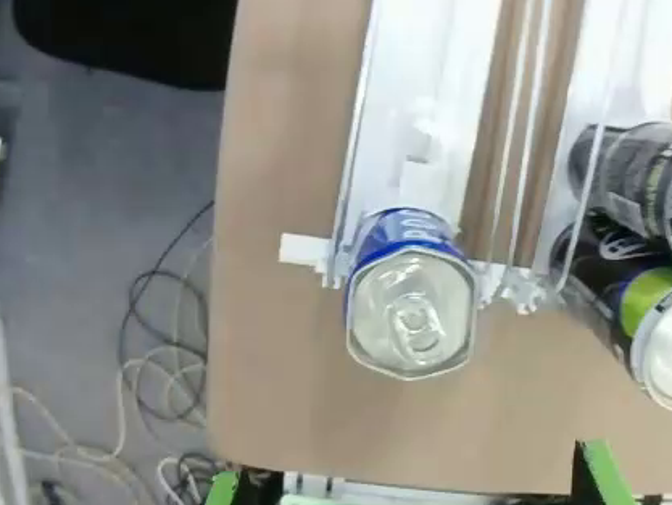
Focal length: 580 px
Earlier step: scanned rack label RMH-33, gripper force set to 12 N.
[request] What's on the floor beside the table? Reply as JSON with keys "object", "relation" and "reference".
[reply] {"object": "tangled cables", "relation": "on", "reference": "floor"}
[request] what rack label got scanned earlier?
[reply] The scanned rack label was RMH-33.
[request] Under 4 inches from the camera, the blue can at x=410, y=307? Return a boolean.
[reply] false
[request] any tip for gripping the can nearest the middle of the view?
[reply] Grip the sides gently, avoid denting it
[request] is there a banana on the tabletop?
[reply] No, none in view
